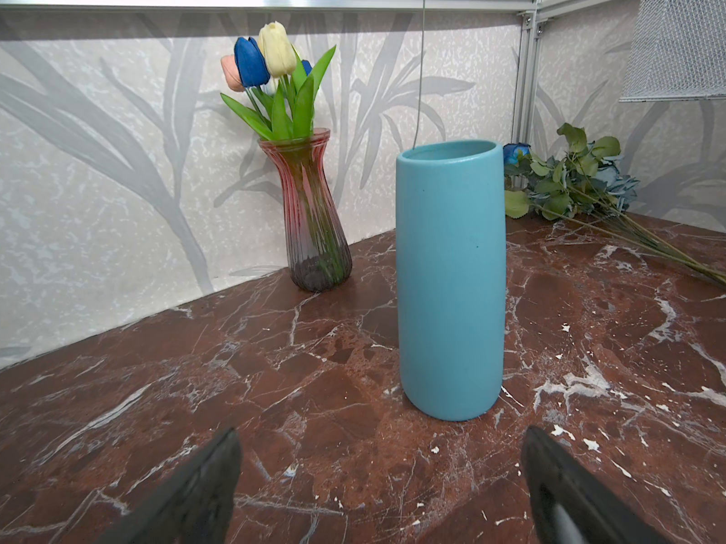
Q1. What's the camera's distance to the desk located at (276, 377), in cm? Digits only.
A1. 35.8

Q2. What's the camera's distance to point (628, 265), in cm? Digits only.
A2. 44.0

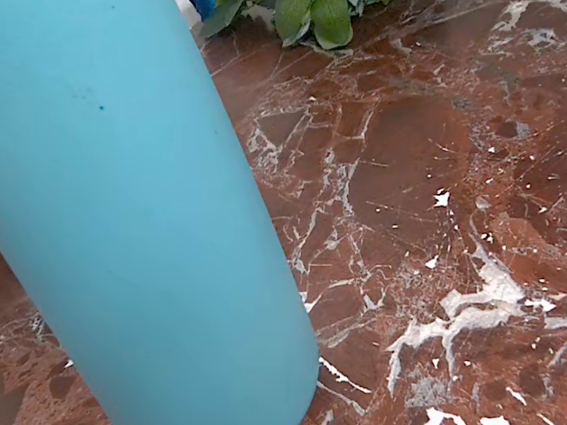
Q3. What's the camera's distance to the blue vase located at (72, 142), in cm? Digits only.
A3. 16.0

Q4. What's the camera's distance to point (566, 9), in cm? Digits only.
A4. 47.6

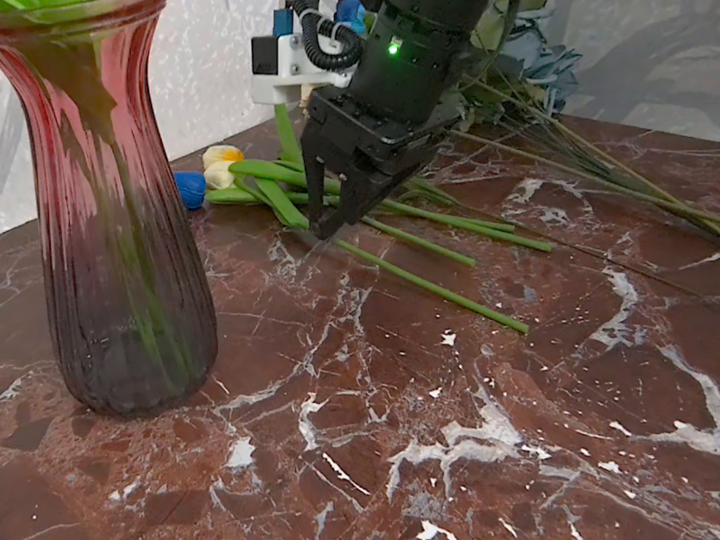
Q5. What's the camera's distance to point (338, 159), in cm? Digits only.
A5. 39.8

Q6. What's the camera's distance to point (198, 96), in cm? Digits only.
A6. 71.0

